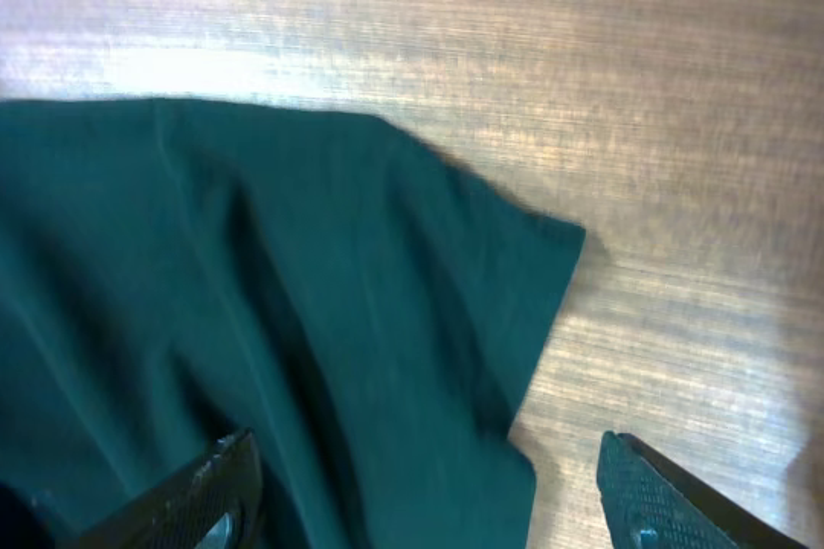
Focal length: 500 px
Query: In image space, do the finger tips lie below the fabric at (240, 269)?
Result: Yes
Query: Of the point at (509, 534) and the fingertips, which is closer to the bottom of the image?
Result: The point at (509, 534)
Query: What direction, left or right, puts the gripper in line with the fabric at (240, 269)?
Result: Left
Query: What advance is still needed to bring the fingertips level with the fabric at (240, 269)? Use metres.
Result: Roughly 0.119 metres
